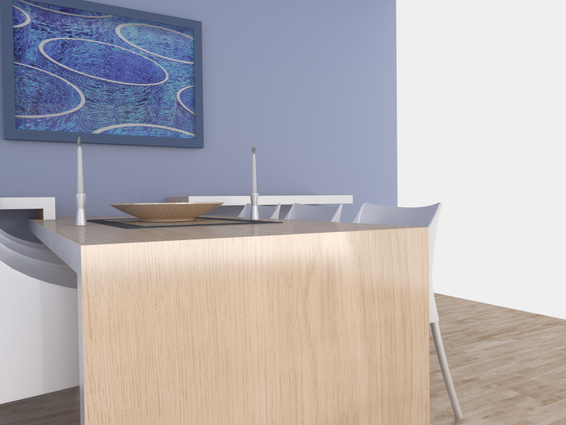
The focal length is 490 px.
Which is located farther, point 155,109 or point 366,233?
point 155,109

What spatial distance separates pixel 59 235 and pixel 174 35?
7.93 ft

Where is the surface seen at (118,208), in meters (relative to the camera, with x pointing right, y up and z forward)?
(-0.69, 0.02, 2.06)

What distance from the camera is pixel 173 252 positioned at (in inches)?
43.8

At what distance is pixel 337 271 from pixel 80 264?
66 centimetres

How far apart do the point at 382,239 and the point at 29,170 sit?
8.18ft

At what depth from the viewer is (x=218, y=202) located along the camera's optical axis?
2108mm

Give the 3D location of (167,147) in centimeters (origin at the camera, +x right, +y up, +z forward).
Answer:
(-82, 46, 348)

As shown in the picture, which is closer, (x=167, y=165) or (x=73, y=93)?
(x=73, y=93)

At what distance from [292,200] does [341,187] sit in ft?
2.99

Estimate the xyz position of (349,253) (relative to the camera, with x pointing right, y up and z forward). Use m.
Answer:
(0.18, -0.11, 1.36)

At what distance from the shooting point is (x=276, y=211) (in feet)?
9.14

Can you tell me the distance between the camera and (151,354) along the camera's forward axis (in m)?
1.09

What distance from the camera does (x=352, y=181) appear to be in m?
4.30

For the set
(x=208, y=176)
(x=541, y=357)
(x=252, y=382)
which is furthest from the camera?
(x=208, y=176)

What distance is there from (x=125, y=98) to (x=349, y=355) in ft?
8.32

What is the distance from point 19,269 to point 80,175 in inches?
20.8

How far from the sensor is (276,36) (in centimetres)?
390

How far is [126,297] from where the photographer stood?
3.49 ft

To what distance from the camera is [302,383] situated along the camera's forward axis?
50.9 inches

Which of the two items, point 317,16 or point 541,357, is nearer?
point 541,357

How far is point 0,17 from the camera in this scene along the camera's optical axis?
2953 mm

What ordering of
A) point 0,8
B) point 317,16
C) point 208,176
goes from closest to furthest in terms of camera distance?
1. point 0,8
2. point 208,176
3. point 317,16
